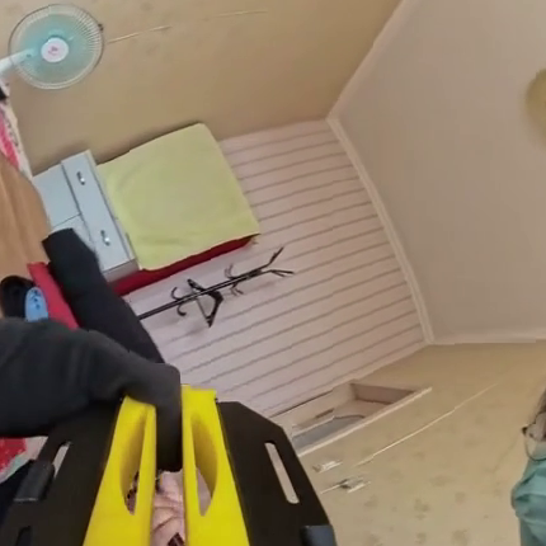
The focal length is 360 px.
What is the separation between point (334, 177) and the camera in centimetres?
414.0

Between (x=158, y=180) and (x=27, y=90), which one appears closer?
(x=27, y=90)

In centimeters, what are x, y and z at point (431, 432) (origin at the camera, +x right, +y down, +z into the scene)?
(99.8, 86.1, 196.6)

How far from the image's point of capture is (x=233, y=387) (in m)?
3.256

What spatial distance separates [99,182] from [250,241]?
1485 millimetres

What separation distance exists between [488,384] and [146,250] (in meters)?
2.814

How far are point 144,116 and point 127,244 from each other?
112.9cm

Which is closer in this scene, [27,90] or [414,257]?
[27,90]

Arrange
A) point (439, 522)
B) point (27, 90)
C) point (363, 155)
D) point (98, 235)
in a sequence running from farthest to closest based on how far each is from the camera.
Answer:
point (363, 155), point (98, 235), point (27, 90), point (439, 522)

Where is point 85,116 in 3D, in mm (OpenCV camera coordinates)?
(-1311, -1304, 2492)

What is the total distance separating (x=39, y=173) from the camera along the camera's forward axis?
2.669 m

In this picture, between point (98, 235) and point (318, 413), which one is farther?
point (318, 413)

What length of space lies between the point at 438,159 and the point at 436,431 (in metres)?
2.443

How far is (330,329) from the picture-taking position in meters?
3.693

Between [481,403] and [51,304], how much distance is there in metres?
2.426

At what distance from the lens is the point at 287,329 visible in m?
3.536

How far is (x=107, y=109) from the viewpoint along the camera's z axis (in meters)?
2.579

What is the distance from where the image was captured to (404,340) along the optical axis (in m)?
3.968

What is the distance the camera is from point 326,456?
2.129m

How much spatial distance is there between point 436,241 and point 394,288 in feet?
2.357

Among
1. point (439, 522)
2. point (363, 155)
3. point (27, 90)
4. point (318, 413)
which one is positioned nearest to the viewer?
point (439, 522)

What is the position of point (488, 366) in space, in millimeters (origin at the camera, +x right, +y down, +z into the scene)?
(1789, 602, 2695)

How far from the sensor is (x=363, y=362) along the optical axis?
3743mm
